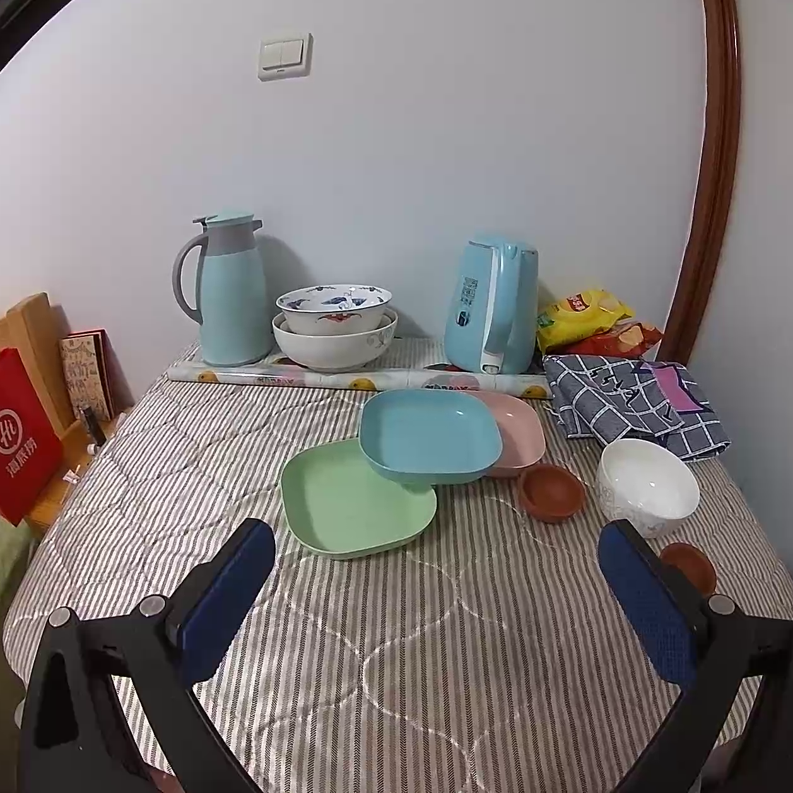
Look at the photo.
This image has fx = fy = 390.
Query: The small brown bowl at (552, 492) sits toward which compass direction, east or west, if this photo was taken with the camera level and looking south?
Result: West.
Query: After img = np.flipud(img), which side of the thermos jug at (230, 289) is the electric kettle at (495, 308) on, left or right?
Result: Right.
